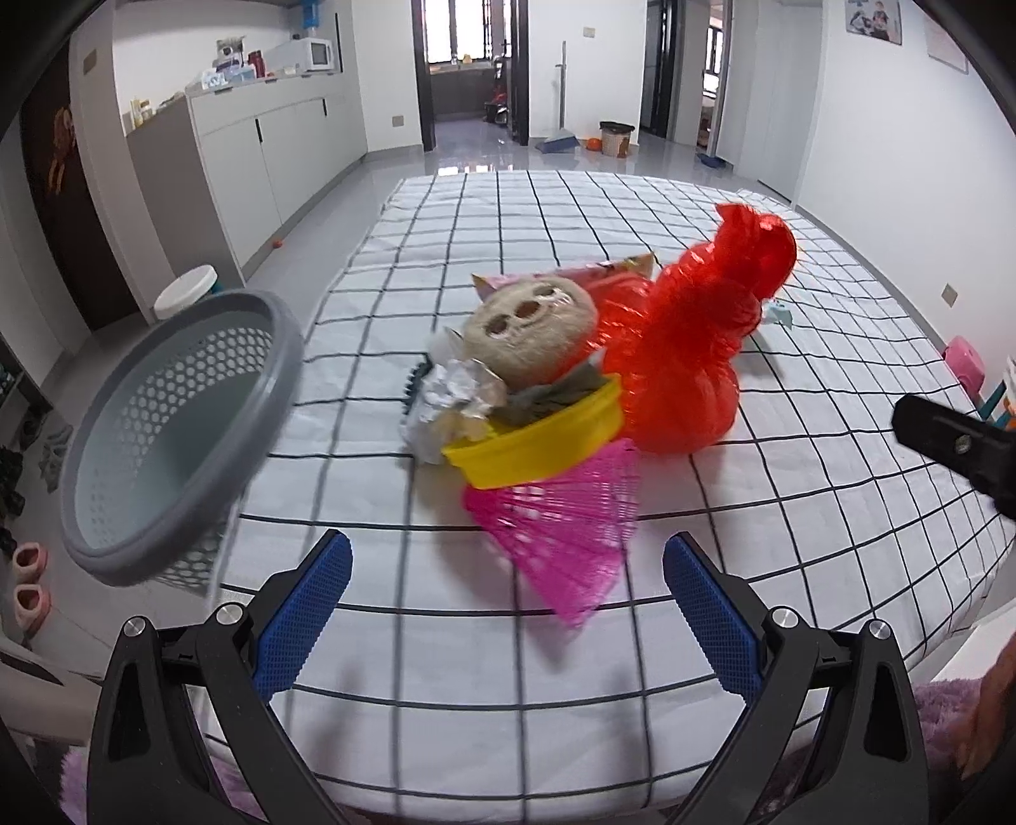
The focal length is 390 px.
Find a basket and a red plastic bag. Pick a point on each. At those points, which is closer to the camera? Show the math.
Basket: at (531, 454), depth ~ 12.8 cm
Red plastic bag: at (672, 336), depth ~ 16.0 cm
Compare the depths: 12.8 < 16.0
Closer to the camera: basket
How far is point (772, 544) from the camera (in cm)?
15.2
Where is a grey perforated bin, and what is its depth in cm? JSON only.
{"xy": [181, 425], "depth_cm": 30.8}
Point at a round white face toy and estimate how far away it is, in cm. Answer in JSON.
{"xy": [534, 322], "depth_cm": 18.8}
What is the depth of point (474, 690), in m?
0.120
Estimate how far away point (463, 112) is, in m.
3.398
